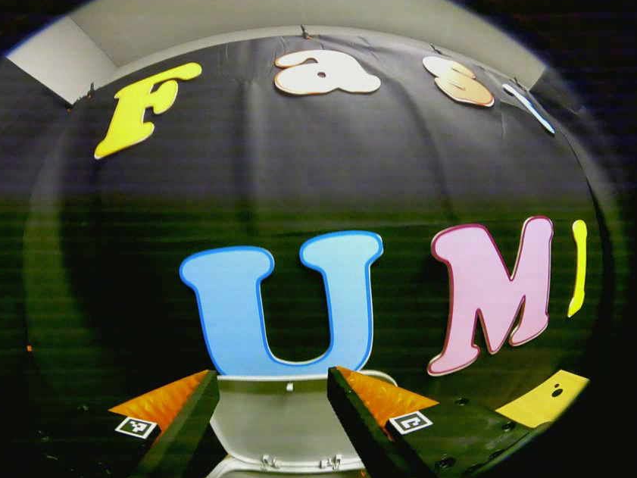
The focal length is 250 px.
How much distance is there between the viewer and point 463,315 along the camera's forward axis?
13.74 inches

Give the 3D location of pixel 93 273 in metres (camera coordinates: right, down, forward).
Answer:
(-0.426, 0.070, 0.311)

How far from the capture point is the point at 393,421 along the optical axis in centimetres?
6.8

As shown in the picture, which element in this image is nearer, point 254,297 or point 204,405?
point 204,405

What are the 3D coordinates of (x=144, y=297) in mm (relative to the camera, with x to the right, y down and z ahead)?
(-293, 112, 323)

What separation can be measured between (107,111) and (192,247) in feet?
1.81

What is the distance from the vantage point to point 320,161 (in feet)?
1.27

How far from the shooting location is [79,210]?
12.83 inches

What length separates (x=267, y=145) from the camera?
388 millimetres

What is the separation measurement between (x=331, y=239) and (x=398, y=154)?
0.712 feet

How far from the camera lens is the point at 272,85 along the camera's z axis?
41.4cm

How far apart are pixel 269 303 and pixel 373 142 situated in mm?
359

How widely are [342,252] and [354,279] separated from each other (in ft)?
0.16

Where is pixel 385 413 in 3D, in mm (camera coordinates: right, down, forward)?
(36, 86, 79)

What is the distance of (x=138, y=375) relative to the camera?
0.970ft

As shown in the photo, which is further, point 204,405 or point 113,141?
point 113,141

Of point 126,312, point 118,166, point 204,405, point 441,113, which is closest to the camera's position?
point 204,405

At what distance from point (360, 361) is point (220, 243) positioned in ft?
1.02

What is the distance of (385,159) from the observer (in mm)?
395

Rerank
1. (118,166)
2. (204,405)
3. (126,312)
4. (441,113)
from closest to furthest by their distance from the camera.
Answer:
(204,405), (126,312), (118,166), (441,113)

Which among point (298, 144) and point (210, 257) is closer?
point (210, 257)

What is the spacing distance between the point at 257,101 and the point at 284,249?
1.129ft

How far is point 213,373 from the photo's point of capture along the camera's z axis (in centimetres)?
12.1
